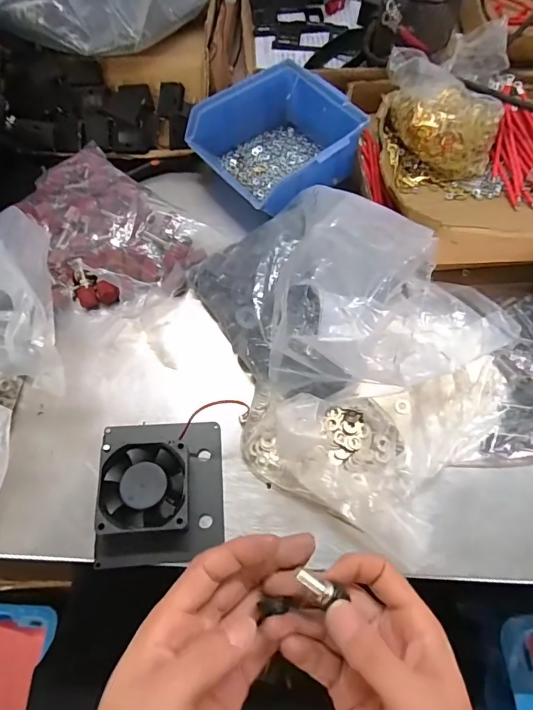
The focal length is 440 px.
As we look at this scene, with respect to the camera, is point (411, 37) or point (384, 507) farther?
point (411, 37)

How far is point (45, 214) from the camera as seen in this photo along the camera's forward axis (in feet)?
1.332

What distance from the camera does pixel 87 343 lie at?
37.7cm

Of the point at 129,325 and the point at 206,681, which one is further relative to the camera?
the point at 129,325

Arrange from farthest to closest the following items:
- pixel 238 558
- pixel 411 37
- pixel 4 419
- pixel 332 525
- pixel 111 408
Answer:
pixel 411 37, pixel 111 408, pixel 332 525, pixel 4 419, pixel 238 558

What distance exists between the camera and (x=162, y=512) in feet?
0.995

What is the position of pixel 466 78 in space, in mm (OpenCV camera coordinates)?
(202, -279, 446)

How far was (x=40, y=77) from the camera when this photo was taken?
443 millimetres

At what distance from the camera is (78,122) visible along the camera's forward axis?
1.485 ft

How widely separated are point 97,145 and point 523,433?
18.51 inches

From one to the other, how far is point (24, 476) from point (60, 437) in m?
0.038

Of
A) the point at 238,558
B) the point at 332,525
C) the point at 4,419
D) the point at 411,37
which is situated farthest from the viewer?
the point at 411,37

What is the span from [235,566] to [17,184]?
17.07 inches

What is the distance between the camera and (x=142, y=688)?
20.8 cm

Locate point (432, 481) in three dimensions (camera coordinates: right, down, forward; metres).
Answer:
(0.125, 0.095, 0.333)

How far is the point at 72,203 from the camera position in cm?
41.1

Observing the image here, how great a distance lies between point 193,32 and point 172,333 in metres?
0.329

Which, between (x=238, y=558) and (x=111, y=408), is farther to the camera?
(x=111, y=408)

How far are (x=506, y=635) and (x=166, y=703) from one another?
0.389 metres

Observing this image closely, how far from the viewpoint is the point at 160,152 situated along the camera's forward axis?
0.465 metres

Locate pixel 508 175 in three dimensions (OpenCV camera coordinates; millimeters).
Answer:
(234, -173, 427)

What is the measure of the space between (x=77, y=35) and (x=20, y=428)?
372mm

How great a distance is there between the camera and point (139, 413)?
1.208 feet
